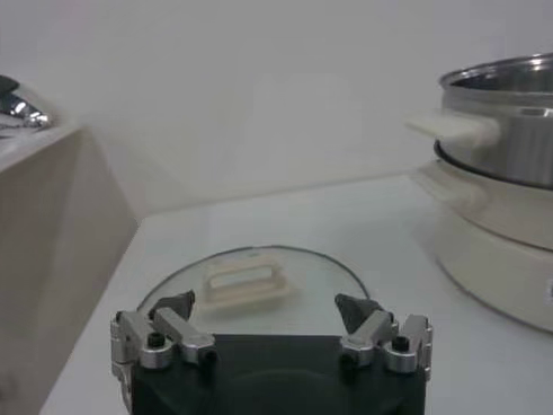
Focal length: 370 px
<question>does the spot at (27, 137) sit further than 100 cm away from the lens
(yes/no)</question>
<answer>no</answer>
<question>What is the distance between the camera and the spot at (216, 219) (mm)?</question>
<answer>671 mm</answer>
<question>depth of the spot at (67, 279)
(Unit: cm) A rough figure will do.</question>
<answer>79 cm</answer>
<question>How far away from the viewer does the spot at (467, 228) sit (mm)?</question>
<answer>389 mm</answer>
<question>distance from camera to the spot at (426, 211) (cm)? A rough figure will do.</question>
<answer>60 cm</answer>
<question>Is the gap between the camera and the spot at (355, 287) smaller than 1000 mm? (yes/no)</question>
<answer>yes</answer>
